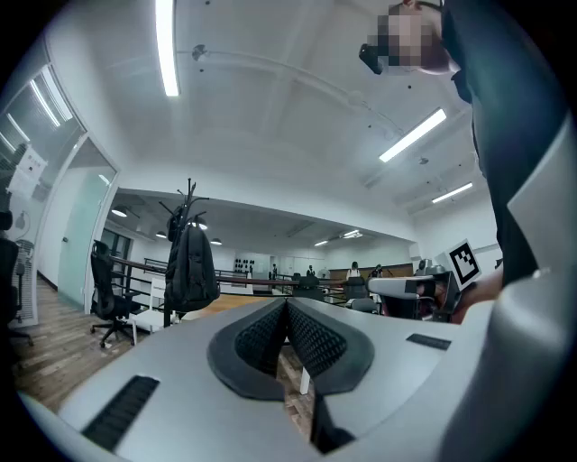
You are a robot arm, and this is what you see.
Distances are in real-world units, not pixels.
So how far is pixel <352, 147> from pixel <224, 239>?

~5.30 m

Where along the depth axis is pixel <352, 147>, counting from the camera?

~2.56 m

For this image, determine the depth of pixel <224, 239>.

~5.29 m

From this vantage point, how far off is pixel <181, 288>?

~0.59 m

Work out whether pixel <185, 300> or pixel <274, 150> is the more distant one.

pixel <274, 150>

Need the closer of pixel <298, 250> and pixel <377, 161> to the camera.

pixel <377, 161>

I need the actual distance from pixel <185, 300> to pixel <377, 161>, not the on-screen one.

~4.06 m

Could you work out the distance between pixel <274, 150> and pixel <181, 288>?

~2.87 m

